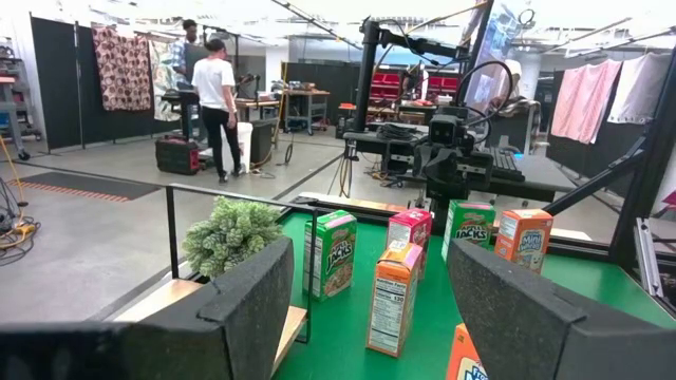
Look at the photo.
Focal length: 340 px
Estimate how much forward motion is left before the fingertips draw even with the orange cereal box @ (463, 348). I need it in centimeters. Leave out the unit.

12.9

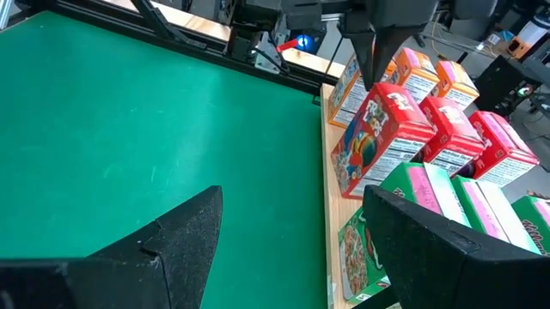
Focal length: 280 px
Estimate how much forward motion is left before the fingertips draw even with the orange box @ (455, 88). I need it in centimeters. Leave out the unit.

28.0

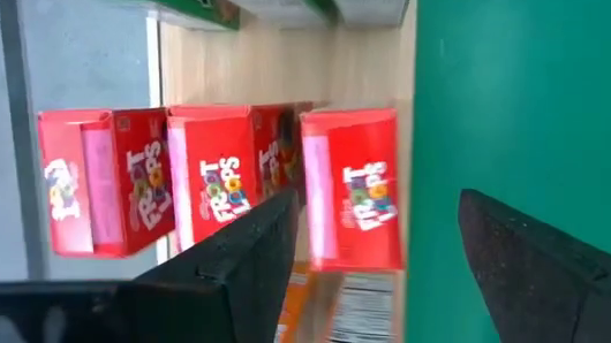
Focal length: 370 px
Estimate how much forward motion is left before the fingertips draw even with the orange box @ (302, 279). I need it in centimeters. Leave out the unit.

12.3

